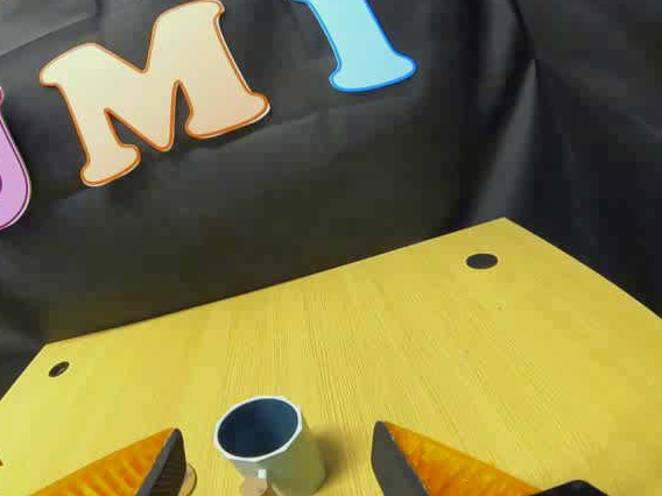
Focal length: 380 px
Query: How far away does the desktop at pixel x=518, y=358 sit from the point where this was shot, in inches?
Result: 14.8
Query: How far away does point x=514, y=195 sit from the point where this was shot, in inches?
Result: 29.1
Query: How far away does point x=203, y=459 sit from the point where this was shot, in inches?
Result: 13.2
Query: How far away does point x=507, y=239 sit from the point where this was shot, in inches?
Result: 25.6
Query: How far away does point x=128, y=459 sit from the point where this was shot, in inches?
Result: 3.8
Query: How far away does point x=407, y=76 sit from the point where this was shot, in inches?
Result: 24.0
